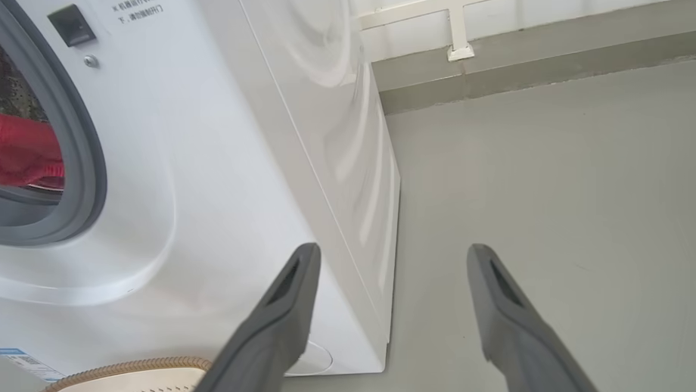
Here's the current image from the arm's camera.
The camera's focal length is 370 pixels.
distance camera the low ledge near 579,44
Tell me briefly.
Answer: About 87.6 centimeters from the camera.
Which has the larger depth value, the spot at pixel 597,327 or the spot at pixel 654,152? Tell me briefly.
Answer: My answer is the spot at pixel 654,152.
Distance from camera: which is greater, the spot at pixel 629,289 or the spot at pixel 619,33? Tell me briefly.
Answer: The spot at pixel 619,33 is the more distant one.
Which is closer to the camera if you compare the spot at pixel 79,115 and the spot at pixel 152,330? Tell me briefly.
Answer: The spot at pixel 79,115 is closest.
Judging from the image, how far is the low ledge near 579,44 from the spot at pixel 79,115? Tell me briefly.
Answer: It's about 103.2 centimeters.
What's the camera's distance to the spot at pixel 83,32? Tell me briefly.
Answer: Around 24.2 centimeters.
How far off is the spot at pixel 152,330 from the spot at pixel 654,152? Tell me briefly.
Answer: About 83.7 centimeters apart.
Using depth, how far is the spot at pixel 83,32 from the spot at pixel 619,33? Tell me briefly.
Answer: They're about 108.3 centimeters apart.
